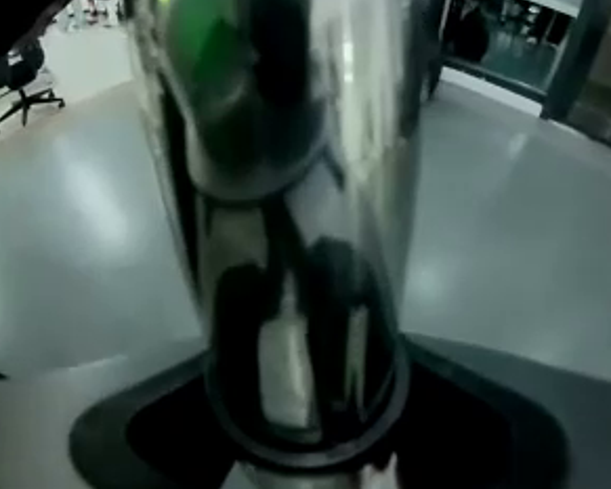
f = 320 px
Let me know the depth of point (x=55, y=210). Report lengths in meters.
1.134 m
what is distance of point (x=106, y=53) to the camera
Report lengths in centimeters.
296.7 cm
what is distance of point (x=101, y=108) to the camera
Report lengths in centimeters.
163.8 cm
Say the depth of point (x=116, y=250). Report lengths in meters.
1.028 m
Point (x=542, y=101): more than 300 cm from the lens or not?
no
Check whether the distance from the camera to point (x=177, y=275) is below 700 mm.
no
